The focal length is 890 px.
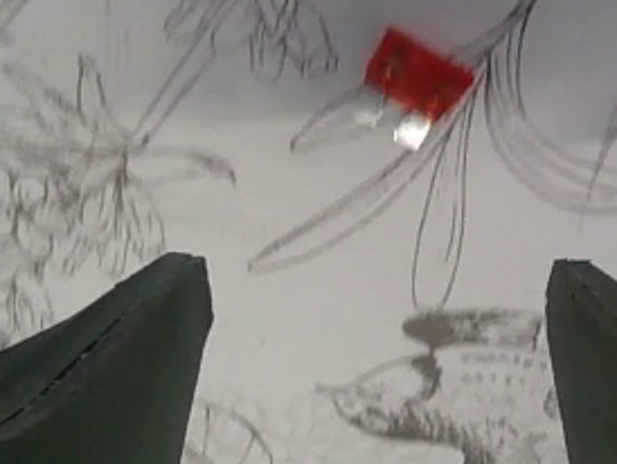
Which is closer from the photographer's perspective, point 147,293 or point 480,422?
point 147,293

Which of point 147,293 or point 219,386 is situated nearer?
point 147,293

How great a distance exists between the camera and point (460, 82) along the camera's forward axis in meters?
0.166

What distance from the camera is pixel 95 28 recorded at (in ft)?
0.563

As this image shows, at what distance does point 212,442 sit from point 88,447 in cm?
12.1

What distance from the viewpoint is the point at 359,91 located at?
0.170 meters

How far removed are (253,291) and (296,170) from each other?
30 millimetres

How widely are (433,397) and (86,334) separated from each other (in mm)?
110

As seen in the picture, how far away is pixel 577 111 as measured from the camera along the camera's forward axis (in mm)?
167

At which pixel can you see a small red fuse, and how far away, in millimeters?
[417,77], 167 millimeters

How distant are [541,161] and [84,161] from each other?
9.2 centimetres

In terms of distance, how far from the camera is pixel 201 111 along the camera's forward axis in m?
0.176

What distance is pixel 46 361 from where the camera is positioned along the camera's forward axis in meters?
0.099

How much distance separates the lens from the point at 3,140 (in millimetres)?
185

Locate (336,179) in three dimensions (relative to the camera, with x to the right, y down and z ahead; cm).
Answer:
(0.6, -1.1, 17.9)

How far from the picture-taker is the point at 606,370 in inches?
4.38

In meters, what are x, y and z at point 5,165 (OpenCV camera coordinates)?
(-0.062, -0.014, 0.187)

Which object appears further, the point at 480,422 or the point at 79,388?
the point at 480,422
